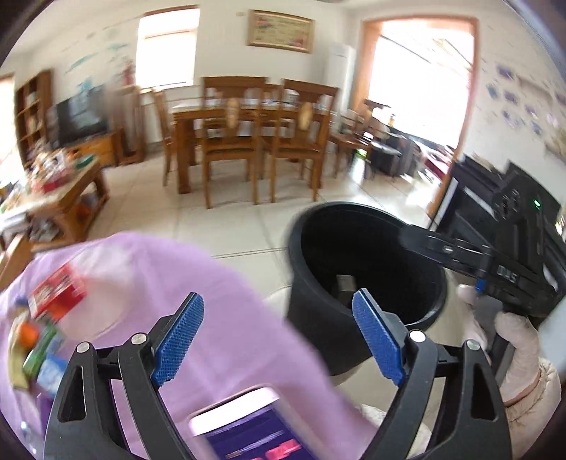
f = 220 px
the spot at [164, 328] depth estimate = 0.08 metres
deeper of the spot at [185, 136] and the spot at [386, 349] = The spot at [185, 136]
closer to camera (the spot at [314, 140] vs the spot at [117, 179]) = The spot at [314, 140]
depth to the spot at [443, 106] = 3.01 metres
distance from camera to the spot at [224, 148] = 1.49 metres
